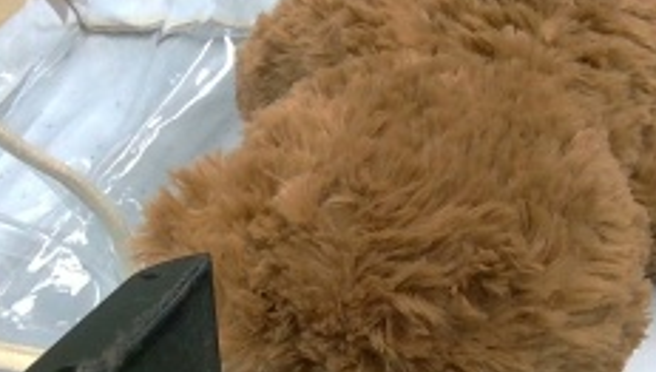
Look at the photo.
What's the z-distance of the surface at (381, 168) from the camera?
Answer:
15.1 cm
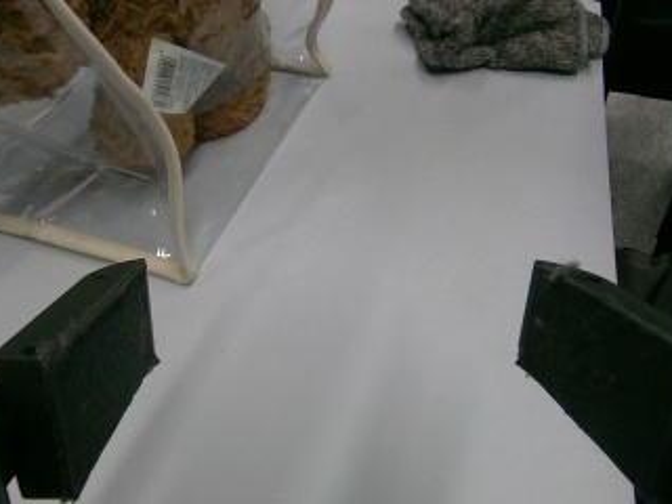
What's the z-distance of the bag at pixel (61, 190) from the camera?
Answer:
29.3 cm
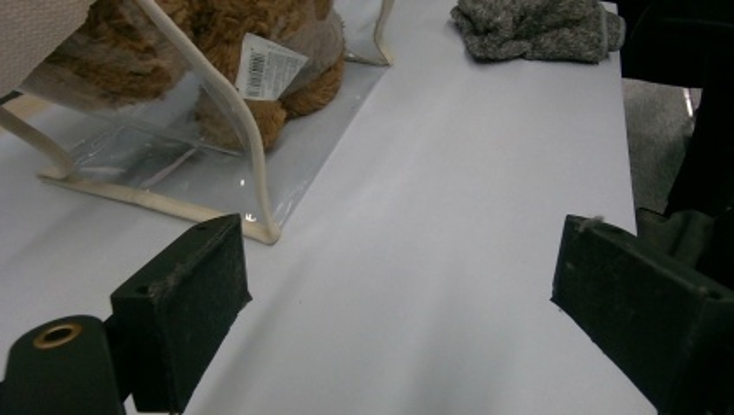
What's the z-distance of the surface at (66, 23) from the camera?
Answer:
16.6 cm
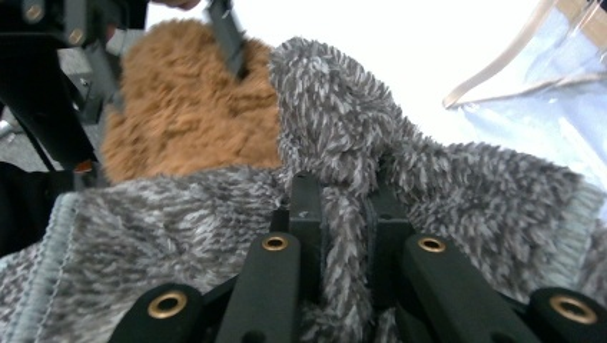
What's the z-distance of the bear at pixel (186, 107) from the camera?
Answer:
16.4 cm
